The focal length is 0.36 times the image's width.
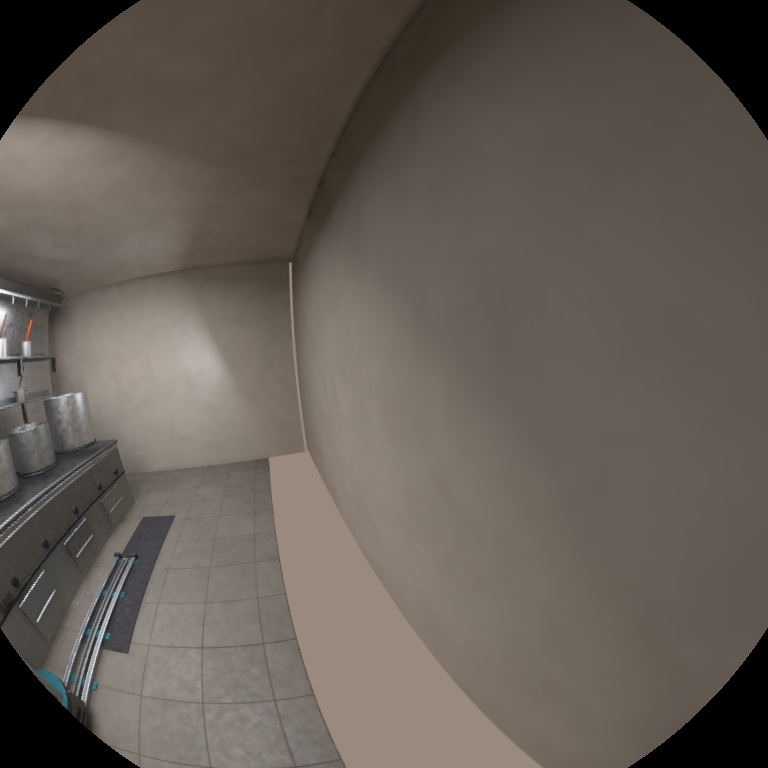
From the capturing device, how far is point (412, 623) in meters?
1.11

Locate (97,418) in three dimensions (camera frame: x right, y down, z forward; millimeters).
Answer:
(-4515, 544, 2594)

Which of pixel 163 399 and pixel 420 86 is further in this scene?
pixel 163 399

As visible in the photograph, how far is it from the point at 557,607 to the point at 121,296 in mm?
5224

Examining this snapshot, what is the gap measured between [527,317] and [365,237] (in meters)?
0.89

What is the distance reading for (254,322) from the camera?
3.62 meters

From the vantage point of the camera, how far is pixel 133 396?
2896mm

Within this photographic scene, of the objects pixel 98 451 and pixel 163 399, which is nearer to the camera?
pixel 98 451

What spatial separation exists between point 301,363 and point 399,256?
9.536 ft

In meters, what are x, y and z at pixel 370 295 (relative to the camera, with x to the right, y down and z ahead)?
(-0.056, -0.369, 1.103)

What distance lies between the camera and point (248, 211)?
206.8 centimetres

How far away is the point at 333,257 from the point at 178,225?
1954 mm

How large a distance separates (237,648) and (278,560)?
2.839 ft

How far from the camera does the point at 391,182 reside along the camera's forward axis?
80.5 cm

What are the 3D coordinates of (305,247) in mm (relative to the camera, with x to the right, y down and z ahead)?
(-823, -1431, 2551)

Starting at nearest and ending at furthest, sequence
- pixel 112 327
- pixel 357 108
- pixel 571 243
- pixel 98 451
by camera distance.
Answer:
pixel 571 243 → pixel 357 108 → pixel 98 451 → pixel 112 327

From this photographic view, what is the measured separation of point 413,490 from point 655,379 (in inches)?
33.54

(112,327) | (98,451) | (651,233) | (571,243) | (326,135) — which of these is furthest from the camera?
(112,327)

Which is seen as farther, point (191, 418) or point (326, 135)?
point (191, 418)

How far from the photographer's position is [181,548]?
1.64 m

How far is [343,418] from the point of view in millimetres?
1749

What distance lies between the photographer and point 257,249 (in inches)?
121.31

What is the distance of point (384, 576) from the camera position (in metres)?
1.43
